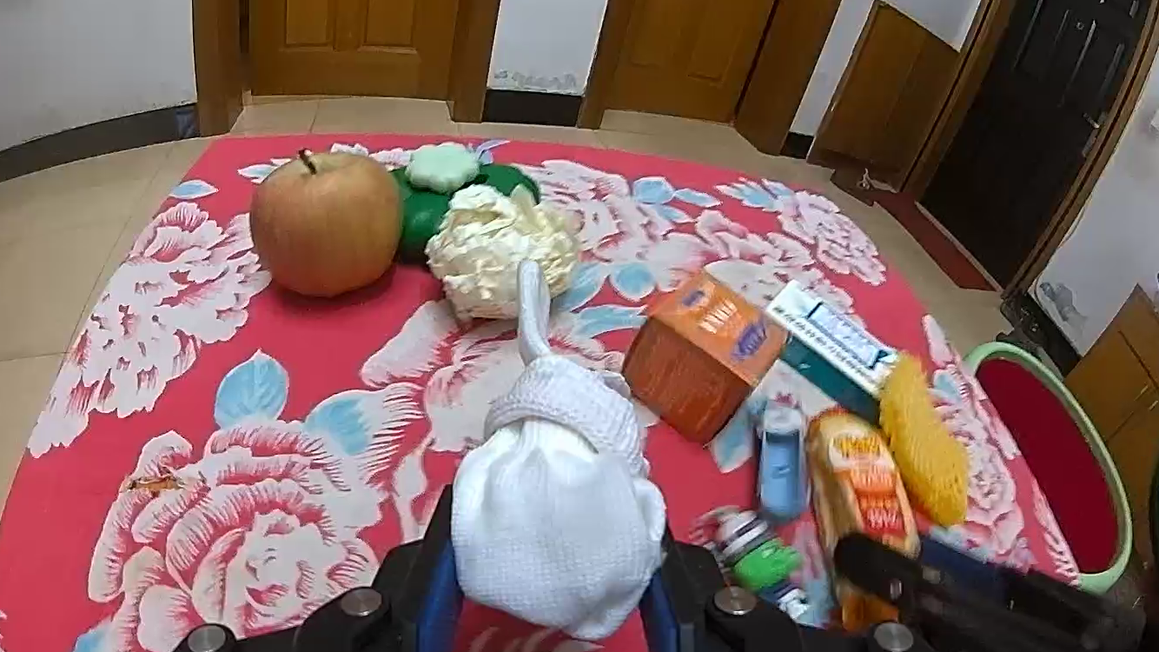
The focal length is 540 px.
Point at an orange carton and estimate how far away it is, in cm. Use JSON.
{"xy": [695, 355], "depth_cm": 19.5}
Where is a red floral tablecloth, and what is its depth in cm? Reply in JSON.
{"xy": [217, 398], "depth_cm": 18.3}
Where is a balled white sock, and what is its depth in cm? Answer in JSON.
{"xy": [556, 528], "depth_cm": 8.5}
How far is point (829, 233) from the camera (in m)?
0.398
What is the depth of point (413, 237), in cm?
25.1
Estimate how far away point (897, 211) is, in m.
2.128
